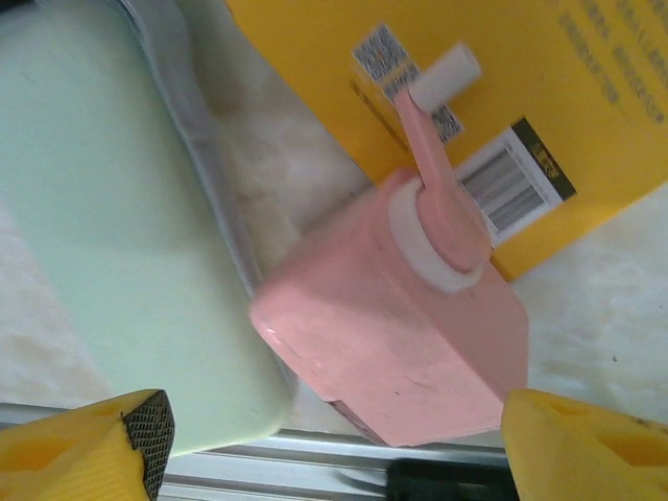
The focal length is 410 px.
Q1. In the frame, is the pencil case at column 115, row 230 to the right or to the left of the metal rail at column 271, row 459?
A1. left

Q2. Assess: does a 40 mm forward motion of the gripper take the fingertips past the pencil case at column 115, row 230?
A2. No

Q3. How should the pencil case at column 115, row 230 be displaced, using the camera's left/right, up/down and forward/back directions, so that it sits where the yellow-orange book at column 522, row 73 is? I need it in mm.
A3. right: 133, up: 50, back: 3

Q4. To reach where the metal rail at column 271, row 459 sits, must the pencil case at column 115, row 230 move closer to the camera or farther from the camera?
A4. farther

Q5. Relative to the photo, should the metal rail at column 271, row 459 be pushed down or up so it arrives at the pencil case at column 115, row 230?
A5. up

